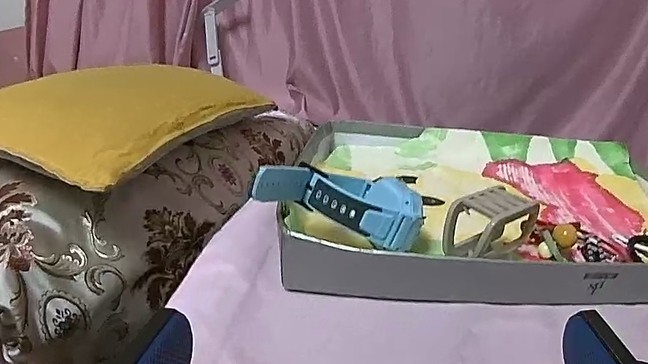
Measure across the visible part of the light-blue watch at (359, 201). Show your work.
True span ≈ 9.4 cm
Edges: (268, 166), (421, 226)
Apparent span = √((421 - 268)² + (226 - 166)²) = 164 px
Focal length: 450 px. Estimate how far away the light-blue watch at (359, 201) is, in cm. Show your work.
Depth = focal length × true span / apparent span = 450 × 9.4 / 164 = 25.8 cm
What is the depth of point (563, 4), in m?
1.182
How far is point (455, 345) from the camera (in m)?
0.211
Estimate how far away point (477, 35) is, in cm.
125.9
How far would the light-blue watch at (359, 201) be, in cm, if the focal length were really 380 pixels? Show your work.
Depth = focal length × true span / apparent span = 380 × 9.4 / 164 = 21.8 cm
